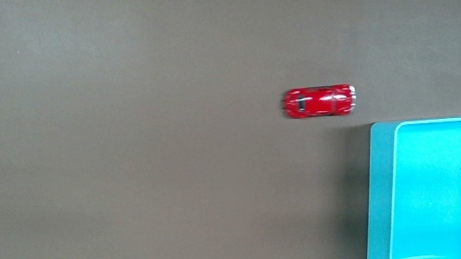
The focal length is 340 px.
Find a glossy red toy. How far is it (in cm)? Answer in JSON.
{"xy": [335, 99], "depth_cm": 53.6}
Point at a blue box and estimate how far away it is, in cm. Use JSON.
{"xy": [443, 218], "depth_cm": 60.9}
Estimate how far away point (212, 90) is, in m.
0.538
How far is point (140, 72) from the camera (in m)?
0.526
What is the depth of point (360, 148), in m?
0.573
